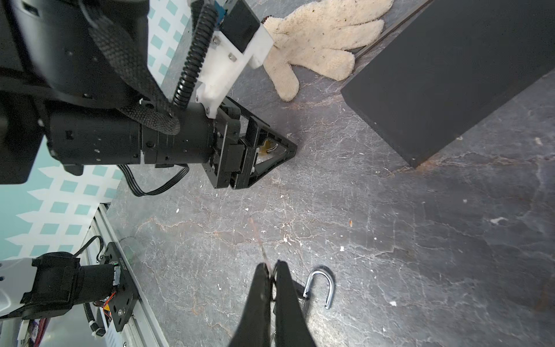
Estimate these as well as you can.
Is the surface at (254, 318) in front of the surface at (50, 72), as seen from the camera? Yep.
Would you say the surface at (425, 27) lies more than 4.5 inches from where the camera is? Yep.
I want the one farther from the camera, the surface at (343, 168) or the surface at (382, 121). The surface at (343, 168).
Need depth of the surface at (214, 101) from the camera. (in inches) 6.9 inches.
